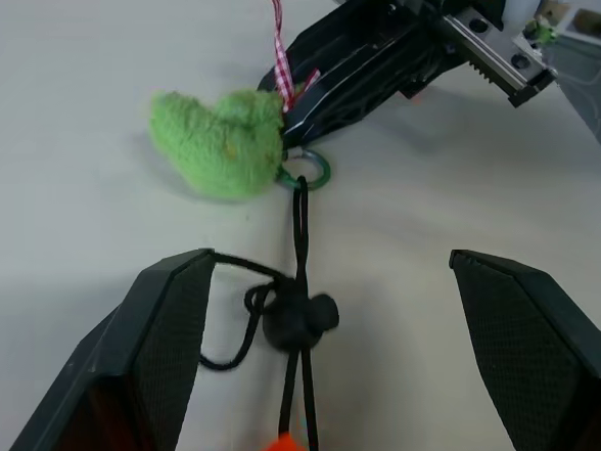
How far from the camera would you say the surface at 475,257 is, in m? 0.095 m
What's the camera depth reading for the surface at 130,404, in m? 0.059 m
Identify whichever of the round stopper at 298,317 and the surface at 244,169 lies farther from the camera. the surface at 244,169
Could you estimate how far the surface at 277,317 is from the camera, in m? 0.113 m
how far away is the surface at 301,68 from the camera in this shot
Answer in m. 0.157 m
